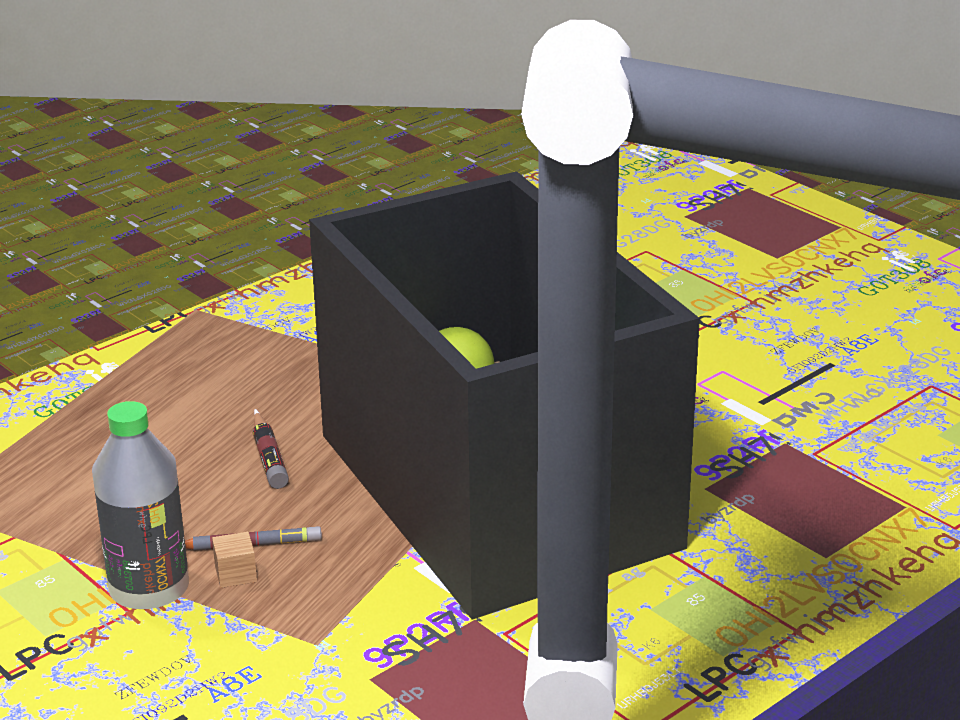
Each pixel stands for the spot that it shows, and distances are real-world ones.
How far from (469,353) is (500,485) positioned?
23.3cm

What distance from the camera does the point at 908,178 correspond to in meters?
1.036

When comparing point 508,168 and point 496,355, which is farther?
point 508,168

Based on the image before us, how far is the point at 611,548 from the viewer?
5.024 feet

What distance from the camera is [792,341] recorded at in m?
1.862

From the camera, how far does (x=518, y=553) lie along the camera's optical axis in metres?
1.486

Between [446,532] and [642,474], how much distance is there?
162 mm

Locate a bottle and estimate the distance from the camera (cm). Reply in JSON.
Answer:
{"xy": [139, 513], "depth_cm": 146.5}

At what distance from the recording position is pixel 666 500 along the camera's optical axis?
1.535 metres

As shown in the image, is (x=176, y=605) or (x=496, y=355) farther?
(x=496, y=355)

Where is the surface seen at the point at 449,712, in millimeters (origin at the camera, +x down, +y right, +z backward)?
(261, -23, -1403)

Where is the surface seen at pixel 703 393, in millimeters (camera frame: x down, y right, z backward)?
(31, 210, -1781)

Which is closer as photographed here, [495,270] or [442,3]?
[495,270]

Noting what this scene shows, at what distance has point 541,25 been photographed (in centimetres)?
448.0

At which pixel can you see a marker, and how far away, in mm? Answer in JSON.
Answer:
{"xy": [262, 537], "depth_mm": 1577}

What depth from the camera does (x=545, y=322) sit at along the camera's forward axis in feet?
3.647

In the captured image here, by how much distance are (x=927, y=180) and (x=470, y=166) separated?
3.314 m

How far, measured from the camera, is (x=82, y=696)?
142.3 cm

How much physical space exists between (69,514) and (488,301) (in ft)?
1.366
